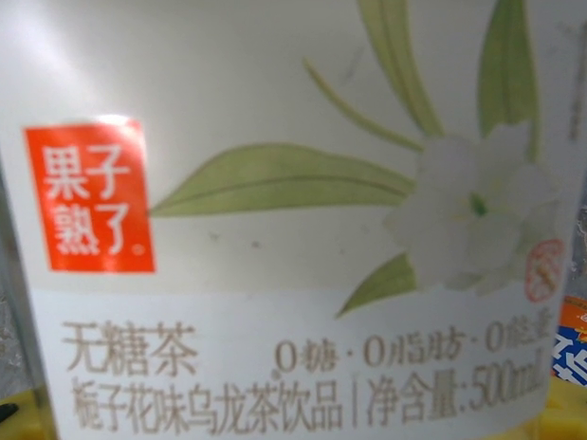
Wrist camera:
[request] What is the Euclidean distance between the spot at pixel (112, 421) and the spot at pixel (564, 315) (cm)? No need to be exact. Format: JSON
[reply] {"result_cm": 22}
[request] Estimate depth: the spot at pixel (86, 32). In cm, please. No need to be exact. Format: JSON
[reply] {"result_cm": 5}
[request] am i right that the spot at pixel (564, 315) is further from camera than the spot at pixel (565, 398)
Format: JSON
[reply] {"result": true}
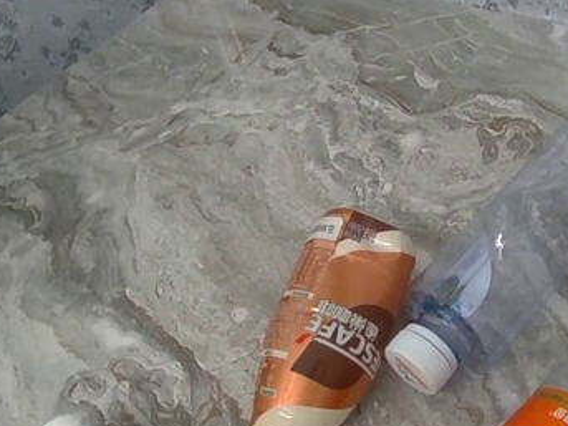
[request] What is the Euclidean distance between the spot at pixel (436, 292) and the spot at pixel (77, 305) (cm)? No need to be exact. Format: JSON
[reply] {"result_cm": 24}
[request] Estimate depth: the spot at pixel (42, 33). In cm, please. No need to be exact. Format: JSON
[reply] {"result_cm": 70}
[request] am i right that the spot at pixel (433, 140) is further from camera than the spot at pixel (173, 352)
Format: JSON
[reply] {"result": true}
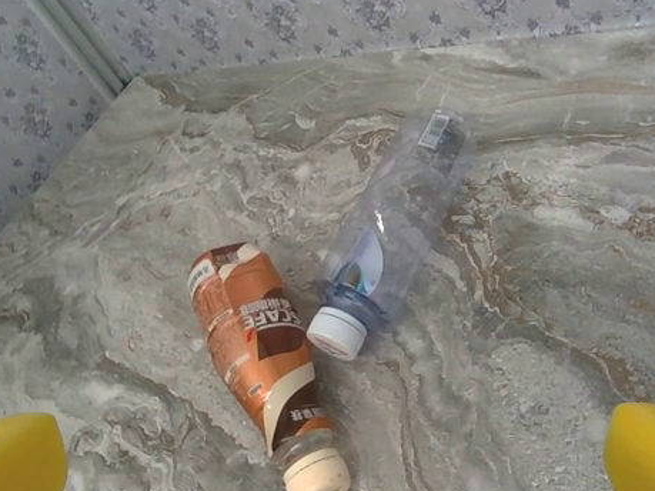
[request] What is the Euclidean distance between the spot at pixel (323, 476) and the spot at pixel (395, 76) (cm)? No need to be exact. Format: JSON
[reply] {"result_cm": 37}
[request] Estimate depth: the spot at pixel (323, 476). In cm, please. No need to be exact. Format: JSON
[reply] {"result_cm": 28}
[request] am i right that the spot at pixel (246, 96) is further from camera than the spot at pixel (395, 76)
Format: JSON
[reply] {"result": true}
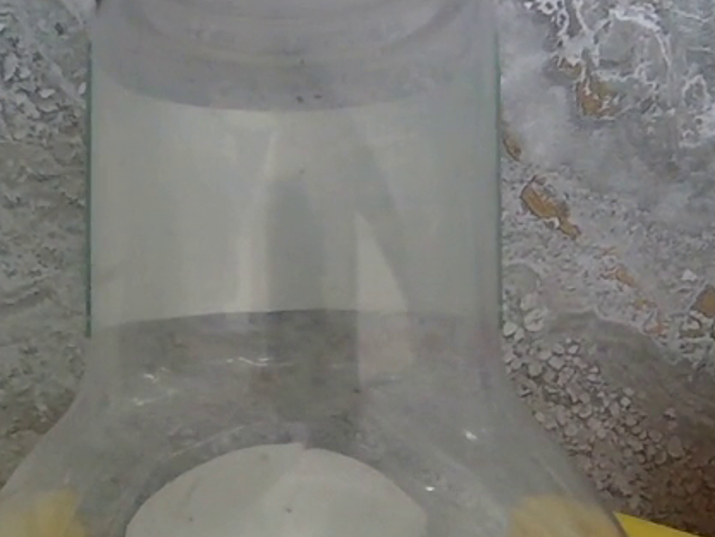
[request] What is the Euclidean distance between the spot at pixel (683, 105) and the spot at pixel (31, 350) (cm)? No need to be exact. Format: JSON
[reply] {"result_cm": 11}
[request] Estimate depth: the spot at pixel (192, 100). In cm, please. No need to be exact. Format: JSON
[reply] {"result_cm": 9}
